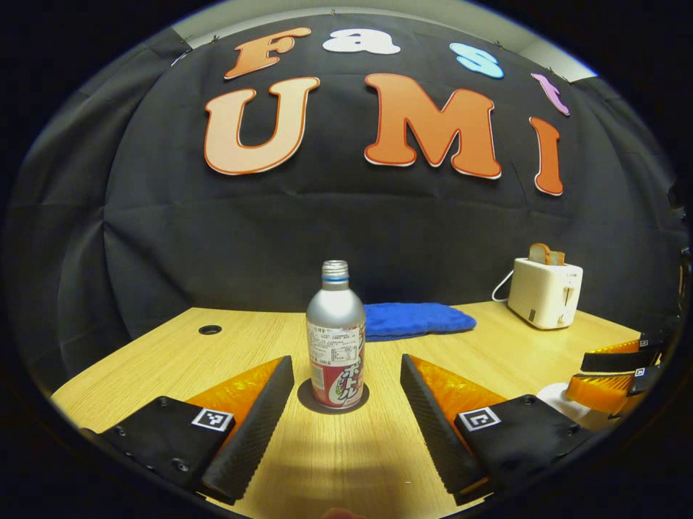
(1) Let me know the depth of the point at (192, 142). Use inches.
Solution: About 14.8 in
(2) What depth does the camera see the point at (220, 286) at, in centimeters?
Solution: About 48.2 cm
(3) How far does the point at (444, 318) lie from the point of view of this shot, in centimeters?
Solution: About 40.9 cm
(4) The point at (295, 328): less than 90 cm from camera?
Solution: Yes
